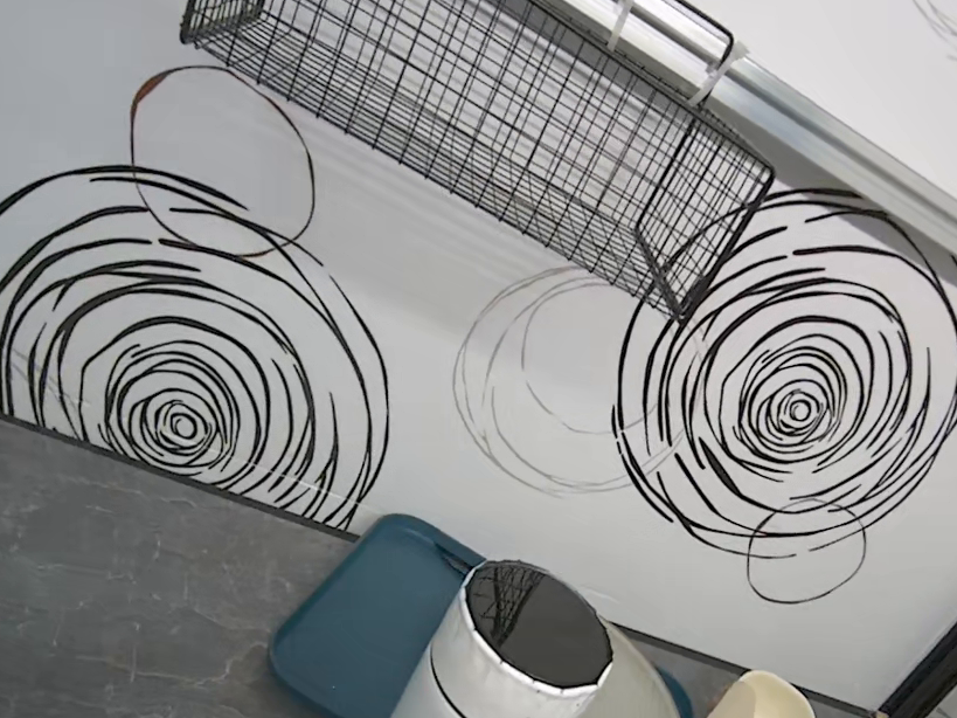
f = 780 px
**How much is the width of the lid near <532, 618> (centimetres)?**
6.0 centimetres

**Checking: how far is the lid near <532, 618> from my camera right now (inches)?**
11.6 inches

